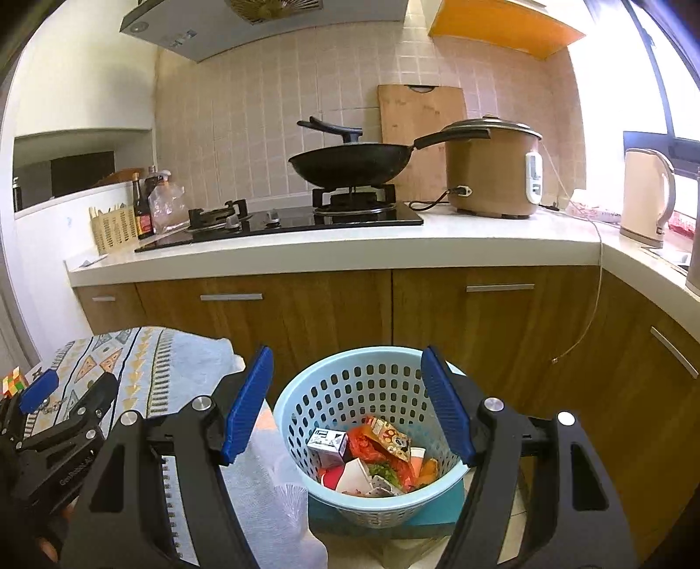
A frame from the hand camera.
Distance of the trash at (372, 460) relative to the spot at pixel (169, 465)?
A: 10.7 cm B: 44.6 cm C: 27.7 cm D: 17.3 cm
=> C
How much is the distance from the basket at (333, 394) to the spot at pixel (376, 193)?
A: 50.1 cm B: 32.2 cm
=> A
Measure how much further back the basket at (333, 394) is relative to the trash at (372, 460).
A: 2.3 cm B: 4.1 cm C: 7.4 cm
=> C
Is it the case that the spot at pixel (297, 275) is closer to the camera than the spot at pixel (446, 475)?
A: Yes B: No
=> B
From where this photo was taken, how far away is the spot at pixel (367, 274)?
A: 43.3 cm B: 133.1 cm C: 24.7 cm D: 75.9 cm
=> A
Of the spot at pixel (169, 465) and the spot at pixel (331, 328), which one is farther from the camera?
A: the spot at pixel (169, 465) B: the spot at pixel (331, 328)
=> B
